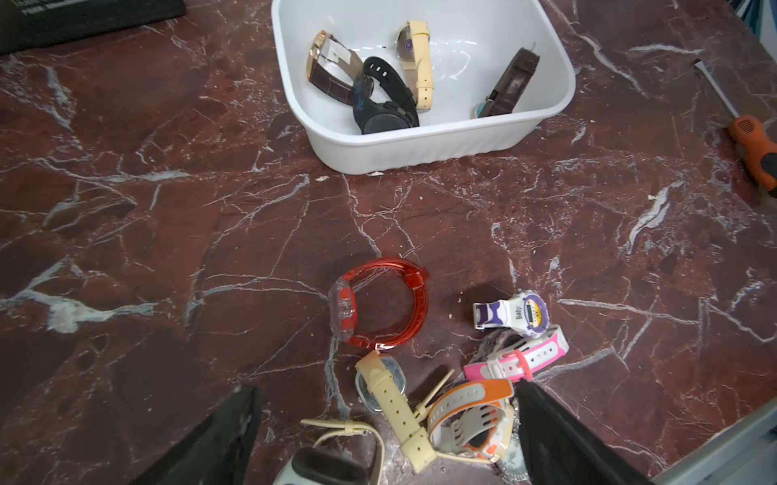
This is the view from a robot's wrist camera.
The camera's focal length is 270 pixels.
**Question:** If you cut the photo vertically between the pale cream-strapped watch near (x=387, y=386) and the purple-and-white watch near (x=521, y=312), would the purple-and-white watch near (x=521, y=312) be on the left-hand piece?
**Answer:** no

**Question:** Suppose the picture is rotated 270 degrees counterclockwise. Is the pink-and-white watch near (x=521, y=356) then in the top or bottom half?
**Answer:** bottom

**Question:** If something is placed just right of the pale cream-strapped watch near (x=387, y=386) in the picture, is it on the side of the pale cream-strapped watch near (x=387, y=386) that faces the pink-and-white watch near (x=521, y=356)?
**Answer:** yes

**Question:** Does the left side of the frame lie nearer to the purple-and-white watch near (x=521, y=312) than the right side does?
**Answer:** no

